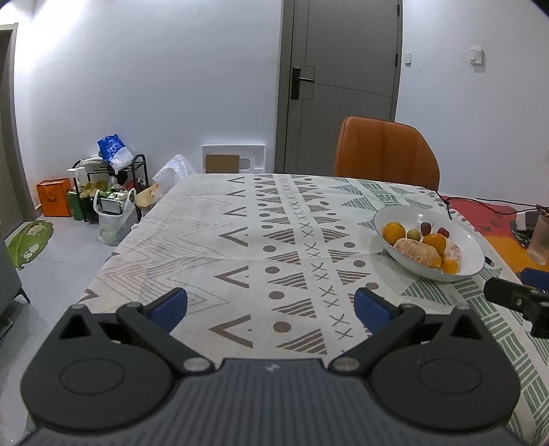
distance camera the spot at (85, 81)
Answer in feet. -> 4.6
Estimate the real-world distance between the spot at (172, 176) and the spot at (119, 296). Answer in feet. -> 5.0
Estimate the distance between the camera and the spot at (438, 281). Answer in feet. -> 1.1
